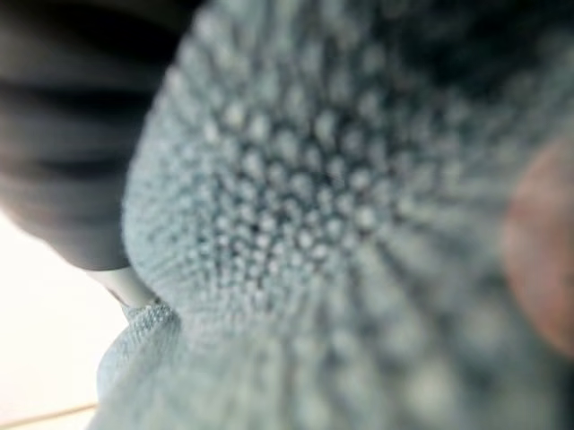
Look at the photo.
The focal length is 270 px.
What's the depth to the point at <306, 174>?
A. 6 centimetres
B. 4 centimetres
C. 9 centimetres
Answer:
B
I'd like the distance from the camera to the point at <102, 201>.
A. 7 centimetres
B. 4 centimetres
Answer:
A
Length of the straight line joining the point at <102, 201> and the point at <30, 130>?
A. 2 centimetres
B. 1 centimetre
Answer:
A
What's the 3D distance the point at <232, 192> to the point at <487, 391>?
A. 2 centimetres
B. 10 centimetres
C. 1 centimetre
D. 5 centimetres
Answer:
D
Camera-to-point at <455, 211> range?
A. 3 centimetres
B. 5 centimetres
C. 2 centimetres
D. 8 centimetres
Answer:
A
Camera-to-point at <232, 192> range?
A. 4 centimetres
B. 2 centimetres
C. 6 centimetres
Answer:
A
